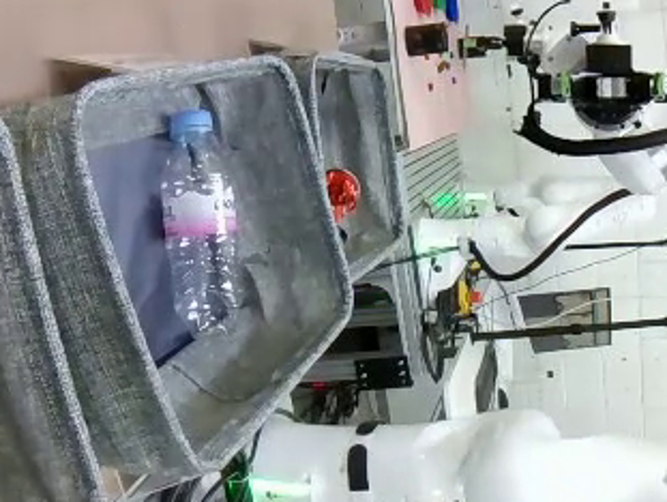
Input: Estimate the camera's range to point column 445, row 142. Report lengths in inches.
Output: 96.8
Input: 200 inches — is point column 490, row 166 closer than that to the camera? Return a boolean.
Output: true
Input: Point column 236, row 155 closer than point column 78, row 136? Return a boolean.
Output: false
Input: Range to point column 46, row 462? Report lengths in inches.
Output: 14.0
